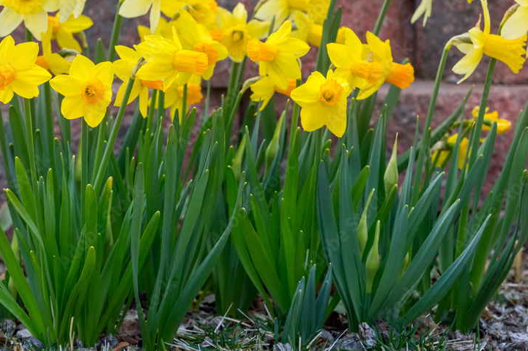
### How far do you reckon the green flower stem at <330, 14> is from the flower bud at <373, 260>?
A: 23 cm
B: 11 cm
A

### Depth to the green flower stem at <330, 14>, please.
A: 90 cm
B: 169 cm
A

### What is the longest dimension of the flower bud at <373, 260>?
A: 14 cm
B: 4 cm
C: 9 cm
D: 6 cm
D

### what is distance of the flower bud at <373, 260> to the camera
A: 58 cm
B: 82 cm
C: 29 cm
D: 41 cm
B

